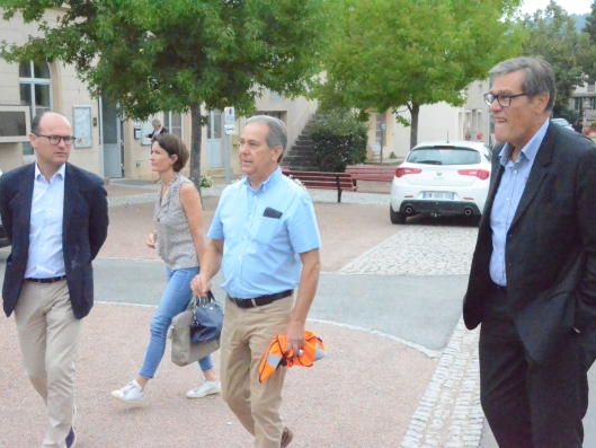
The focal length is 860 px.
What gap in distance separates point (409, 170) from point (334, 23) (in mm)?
3415

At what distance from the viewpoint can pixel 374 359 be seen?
21.7 ft

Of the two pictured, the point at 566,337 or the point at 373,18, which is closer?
the point at 566,337

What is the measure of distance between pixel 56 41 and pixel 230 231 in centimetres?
1273

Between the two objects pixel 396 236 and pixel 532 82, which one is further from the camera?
pixel 396 236

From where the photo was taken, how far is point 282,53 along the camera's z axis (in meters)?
16.2

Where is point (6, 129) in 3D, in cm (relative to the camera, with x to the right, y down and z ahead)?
(-650, -211, 1907)

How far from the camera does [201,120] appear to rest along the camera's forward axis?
58.0ft

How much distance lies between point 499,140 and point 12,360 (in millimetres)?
4394

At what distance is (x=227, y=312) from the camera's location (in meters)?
4.17

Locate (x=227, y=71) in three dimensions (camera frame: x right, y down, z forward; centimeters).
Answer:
(-135, -289, 1627)

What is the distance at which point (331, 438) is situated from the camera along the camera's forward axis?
4906 mm

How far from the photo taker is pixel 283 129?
402 centimetres

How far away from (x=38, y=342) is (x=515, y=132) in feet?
8.76

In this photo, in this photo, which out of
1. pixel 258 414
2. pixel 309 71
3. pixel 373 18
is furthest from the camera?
pixel 373 18

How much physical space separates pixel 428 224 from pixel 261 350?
1259 cm

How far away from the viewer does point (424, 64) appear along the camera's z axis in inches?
937

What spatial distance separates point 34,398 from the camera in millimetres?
5521

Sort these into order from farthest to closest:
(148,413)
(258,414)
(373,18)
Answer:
(373,18) → (148,413) → (258,414)

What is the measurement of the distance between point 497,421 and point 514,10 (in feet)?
85.6

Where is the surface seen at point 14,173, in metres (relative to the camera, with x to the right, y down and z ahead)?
(-1.47, -0.26, 4.42)

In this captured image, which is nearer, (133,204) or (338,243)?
(338,243)

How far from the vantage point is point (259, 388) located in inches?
156
